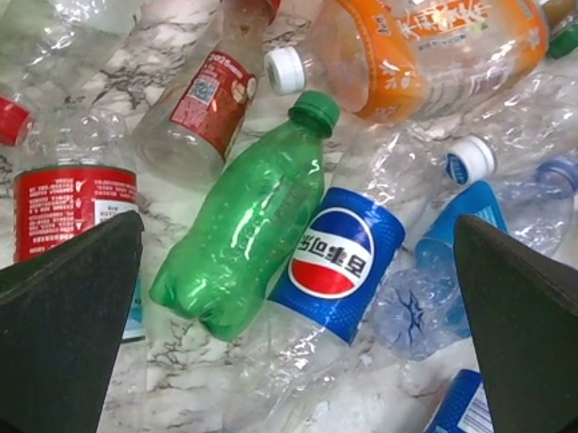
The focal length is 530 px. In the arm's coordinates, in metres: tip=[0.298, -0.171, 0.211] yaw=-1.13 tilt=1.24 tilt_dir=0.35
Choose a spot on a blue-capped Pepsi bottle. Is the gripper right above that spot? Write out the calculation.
Blue-capped Pepsi bottle: pixel (297, 341)
Spot straight below the gripper: (241, 286)
Offset right in the image ~ 0.031 m
Offset up in the image ~ -0.029 m
Image right, in the arm's axes = (cos(yaw), sin(yaw)) = (cos(-1.13), sin(-1.13)) = (0.427, -0.904)
Image up, in the arm's axes = (-sin(yaw), cos(yaw)) = (0.904, 0.427)
Move = offset right * image right + offset up * image up = 0.031 * (0.427, -0.904) + (-0.029) * (0.904, 0.427) = (-0.013, -0.040) m
New position = tip + move = (0.298, -0.171) + (-0.013, -0.040) = (0.285, -0.211) m
Distance to move = sqrt((-0.013)**2 + (-0.040)**2) = 0.042 m
Lined up (within 0.02 m)? 0.042 >= 0.02, so no
